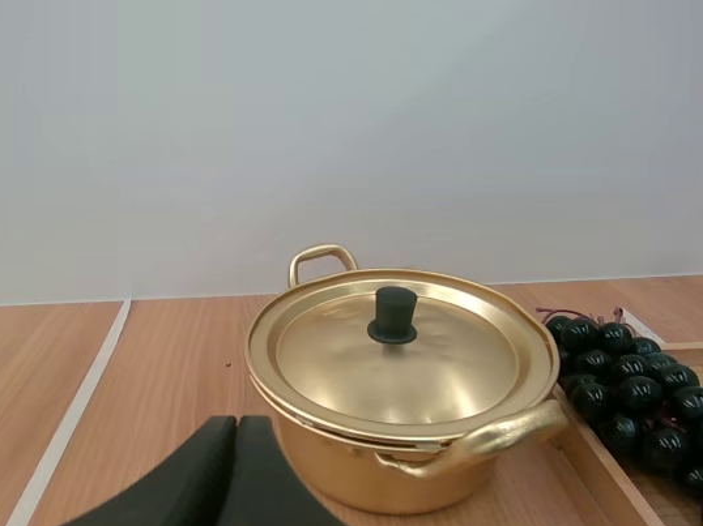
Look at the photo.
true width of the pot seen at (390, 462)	15.9 cm
